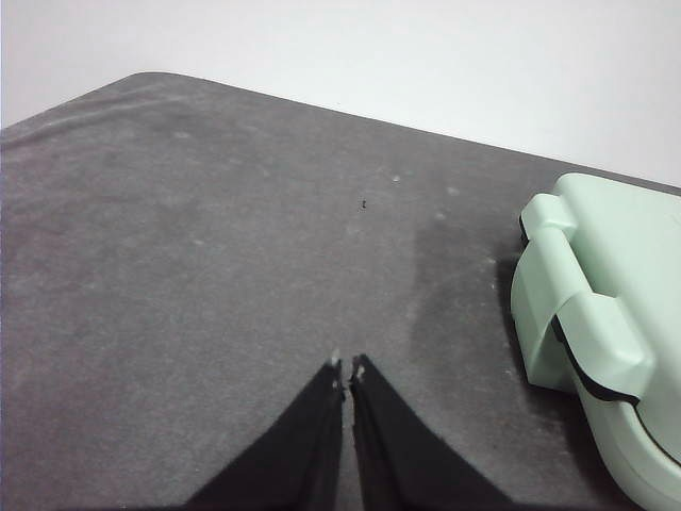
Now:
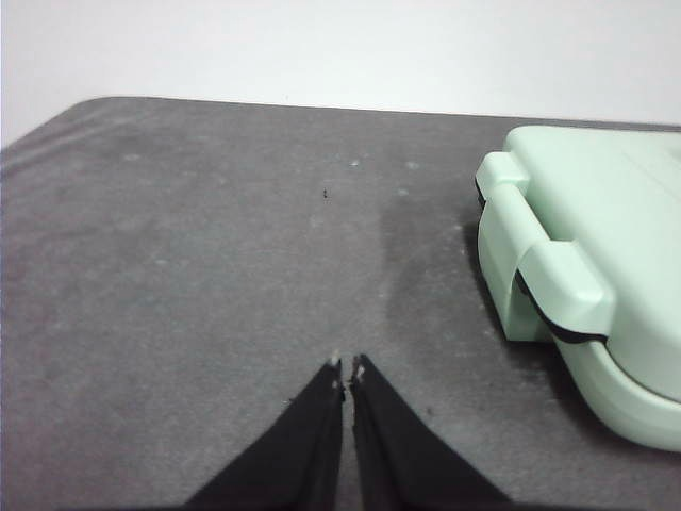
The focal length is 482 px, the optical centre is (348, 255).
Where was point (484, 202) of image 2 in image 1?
[527, 241]
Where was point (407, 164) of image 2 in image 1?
[447, 189]
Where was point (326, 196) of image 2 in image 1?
[364, 206]
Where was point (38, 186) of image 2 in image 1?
[89, 147]
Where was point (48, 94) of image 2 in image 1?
[109, 59]
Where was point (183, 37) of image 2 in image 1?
[250, 28]
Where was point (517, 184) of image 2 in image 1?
[564, 230]
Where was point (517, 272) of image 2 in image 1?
[555, 318]
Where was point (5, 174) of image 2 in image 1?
[59, 129]
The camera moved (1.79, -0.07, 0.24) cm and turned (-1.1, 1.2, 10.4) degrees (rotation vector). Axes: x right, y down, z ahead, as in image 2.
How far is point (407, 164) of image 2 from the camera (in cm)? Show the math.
Match in image 1: (447, 189)
Lens distortion: small
With the camera's turn undone = (447, 189) rotated by (1.1, -1.2, -10.4) degrees = (423, 164)
Shift in x = 423 - 407 = 16 px
Pixels from centre = 423 - 348 = 75 px
Depth = (focal length * move right - pixels from centre * move ahead) / shift = (482 * 1.79 - 75 * 0.24) / 16 = (862.78 - 18) / 16 = 844.78 / 16 = 52.8 cm
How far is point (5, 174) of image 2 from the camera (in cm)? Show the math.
Match in image 1: (59, 129)
Lens distortion: small
With the camera's turn undone = (59, 129) rotated by (1.1, -1.2, -10.4) degrees = (25, 174)
Shift in x = 25 - 5 = 20 px
Pixels from centre = 25 - 348 = -323 px
Depth = (focal length * move right - pixels from centre * move ahead) / shift = (482 * 1.79 - (-323) * 0.24) / 20 = (862.78 - (-77.52)) / 20 = 940.3 / 20 = 47.0 cm
